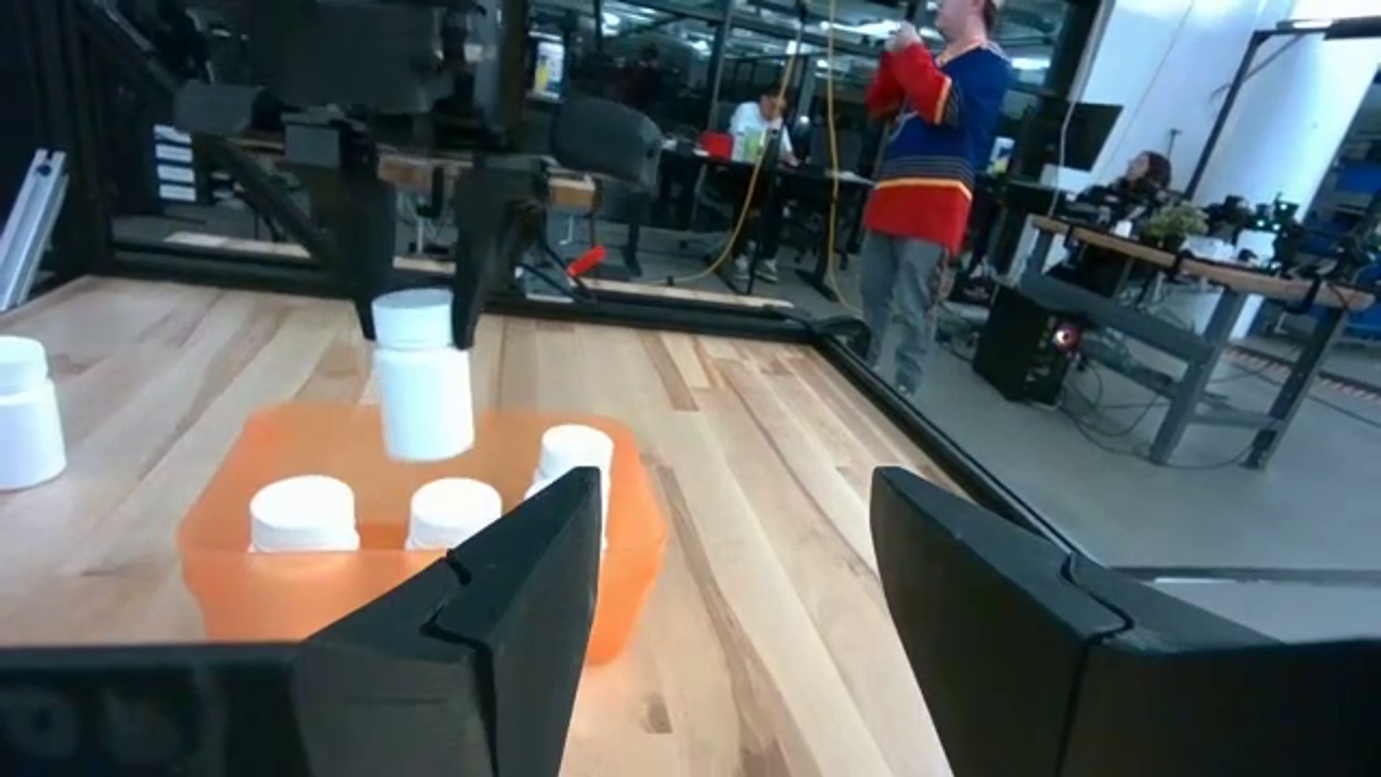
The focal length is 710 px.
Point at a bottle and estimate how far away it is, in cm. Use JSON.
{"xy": [419, 363], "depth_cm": 29.7}
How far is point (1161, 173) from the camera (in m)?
3.32
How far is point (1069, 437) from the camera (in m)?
3.15
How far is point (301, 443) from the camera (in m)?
0.34
